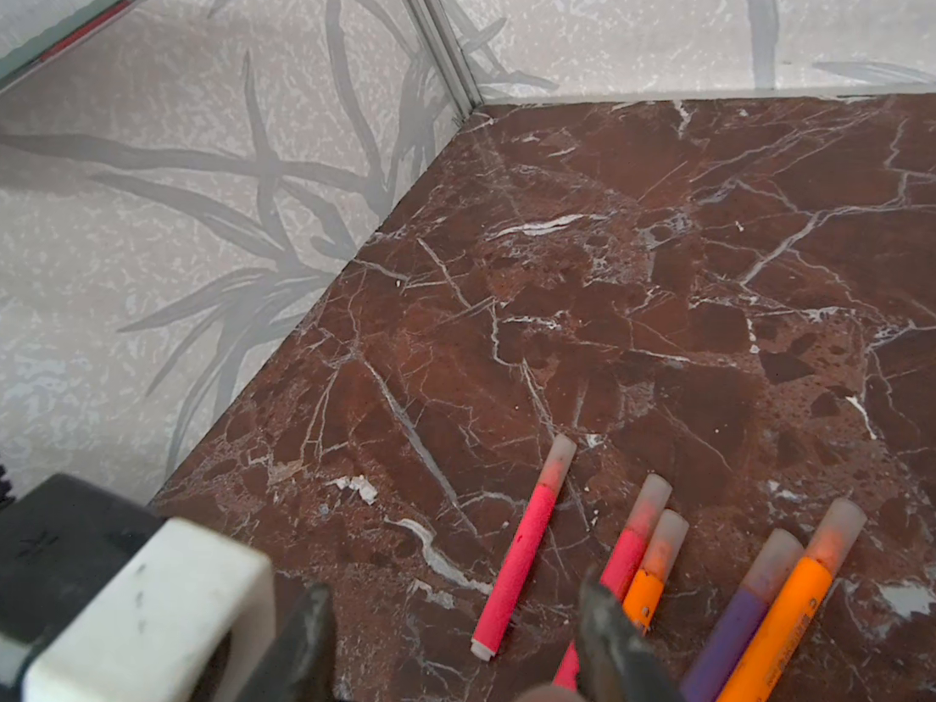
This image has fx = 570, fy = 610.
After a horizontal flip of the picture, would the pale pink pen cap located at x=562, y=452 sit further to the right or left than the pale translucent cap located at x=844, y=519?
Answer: right
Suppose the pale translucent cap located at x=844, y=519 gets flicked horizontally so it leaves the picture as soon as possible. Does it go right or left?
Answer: right
